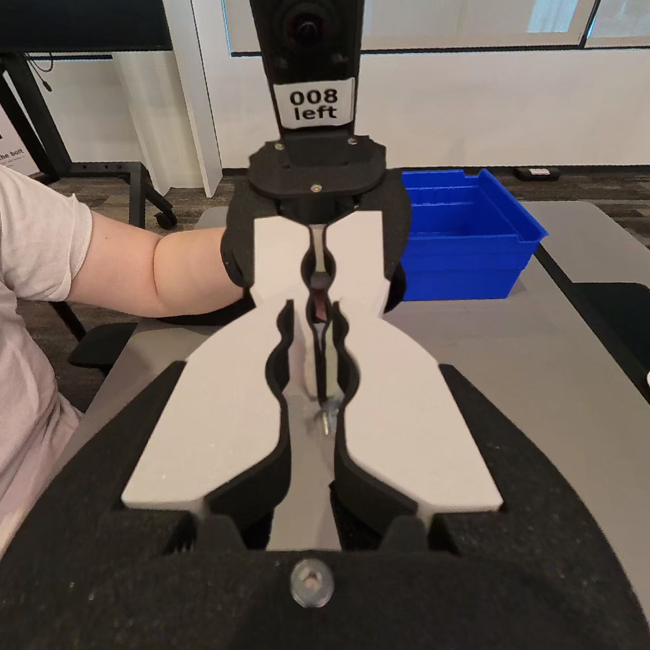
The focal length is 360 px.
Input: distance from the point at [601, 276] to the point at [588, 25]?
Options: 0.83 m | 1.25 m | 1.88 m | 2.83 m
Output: 2.83 m
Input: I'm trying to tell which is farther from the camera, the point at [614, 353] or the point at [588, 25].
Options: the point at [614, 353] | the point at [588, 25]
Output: the point at [588, 25]
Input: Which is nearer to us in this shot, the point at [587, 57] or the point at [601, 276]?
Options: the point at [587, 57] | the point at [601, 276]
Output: the point at [601, 276]
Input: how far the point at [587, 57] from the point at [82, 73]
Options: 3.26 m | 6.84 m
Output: 3.26 m
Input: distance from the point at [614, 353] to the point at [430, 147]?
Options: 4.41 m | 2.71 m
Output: 2.71 m
